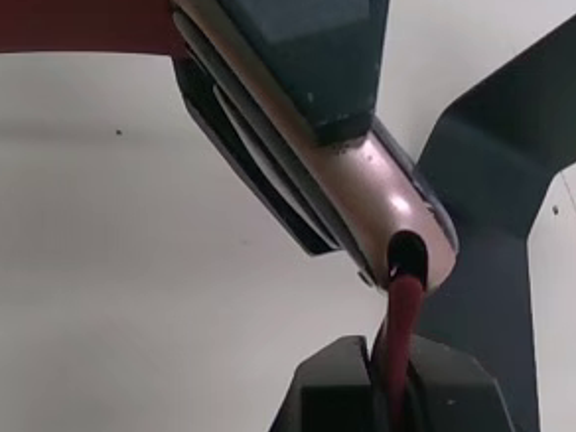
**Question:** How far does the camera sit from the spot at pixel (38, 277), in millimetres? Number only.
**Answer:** 163

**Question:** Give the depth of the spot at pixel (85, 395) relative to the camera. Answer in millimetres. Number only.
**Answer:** 157

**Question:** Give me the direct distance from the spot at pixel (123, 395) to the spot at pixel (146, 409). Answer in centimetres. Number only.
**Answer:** 0.6

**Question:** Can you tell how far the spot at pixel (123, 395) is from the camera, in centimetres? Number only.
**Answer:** 16.2

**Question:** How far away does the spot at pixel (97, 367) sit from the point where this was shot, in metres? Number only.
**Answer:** 0.161

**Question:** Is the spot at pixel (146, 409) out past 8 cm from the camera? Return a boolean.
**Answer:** true

